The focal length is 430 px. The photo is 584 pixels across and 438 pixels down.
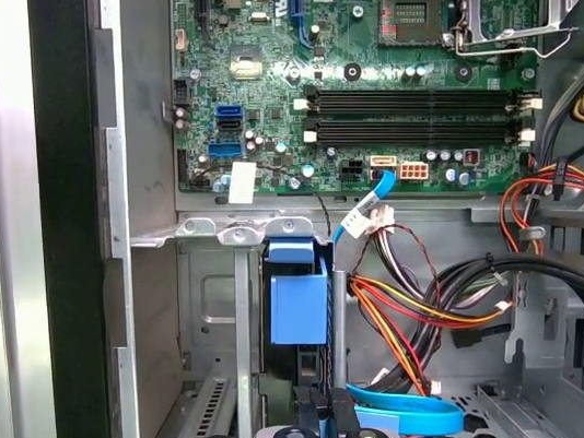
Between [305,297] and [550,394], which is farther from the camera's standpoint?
[550,394]

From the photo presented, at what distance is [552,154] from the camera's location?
0.304m

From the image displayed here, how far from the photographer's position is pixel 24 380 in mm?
321

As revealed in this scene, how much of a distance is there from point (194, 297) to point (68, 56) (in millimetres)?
205

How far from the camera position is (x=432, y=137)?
0.946 ft

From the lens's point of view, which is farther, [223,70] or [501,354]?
[501,354]

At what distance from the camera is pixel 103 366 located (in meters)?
0.144

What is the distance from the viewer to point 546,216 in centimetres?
27.8

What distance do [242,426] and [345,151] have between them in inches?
7.46

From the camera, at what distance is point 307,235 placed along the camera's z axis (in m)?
0.156

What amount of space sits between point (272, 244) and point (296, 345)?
4.1cm

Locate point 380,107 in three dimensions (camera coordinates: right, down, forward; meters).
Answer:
(0.058, -0.073, 0.288)

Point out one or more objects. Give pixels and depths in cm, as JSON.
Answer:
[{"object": "disk", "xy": [299, 303], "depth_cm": 15.9}]

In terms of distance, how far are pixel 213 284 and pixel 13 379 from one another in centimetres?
17.3

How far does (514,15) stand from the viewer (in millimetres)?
290

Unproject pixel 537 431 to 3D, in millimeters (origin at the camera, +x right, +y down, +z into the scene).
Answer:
(153, 133, 259)

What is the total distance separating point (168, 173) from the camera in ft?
0.934

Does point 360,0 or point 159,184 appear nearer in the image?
point 159,184
